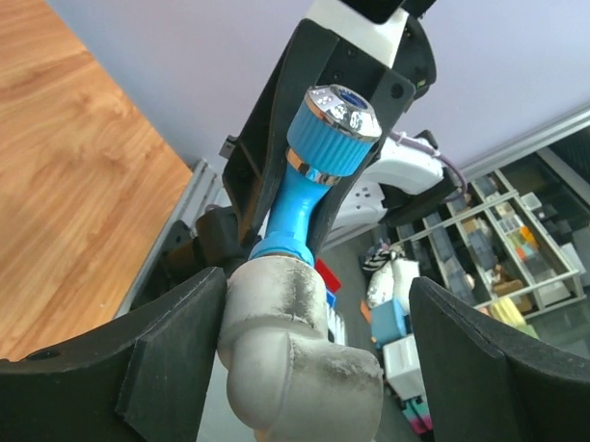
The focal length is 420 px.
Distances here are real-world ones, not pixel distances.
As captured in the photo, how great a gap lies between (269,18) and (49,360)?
733 mm

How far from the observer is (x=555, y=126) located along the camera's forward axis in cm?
75.8

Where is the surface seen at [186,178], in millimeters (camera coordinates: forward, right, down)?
(771, -197, -77)

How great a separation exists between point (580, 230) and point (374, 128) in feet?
16.378

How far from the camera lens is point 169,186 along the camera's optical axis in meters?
0.709

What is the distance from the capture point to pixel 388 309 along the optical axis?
160.65 inches

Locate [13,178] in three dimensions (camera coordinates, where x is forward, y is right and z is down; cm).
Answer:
(46.3, -30.3, -4.6)

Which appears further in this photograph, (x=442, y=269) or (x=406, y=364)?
(x=442, y=269)

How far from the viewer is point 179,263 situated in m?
0.581

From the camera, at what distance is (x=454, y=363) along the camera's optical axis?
9.5 centimetres

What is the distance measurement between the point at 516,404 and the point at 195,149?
83.5 centimetres

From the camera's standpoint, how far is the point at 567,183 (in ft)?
14.731

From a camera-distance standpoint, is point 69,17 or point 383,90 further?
point 69,17

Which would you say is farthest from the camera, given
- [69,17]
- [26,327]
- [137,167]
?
[69,17]

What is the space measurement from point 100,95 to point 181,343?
2.167ft

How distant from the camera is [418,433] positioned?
13.016ft

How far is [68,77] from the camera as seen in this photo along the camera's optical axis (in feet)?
2.017

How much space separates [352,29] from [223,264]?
36.3 cm

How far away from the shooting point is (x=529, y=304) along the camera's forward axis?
3.948m

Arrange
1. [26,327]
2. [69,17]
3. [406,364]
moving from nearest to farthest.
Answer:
[26,327]
[69,17]
[406,364]

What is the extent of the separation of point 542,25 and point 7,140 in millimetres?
799

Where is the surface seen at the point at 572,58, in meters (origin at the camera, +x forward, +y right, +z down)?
(0.700, 0.486, -0.286)
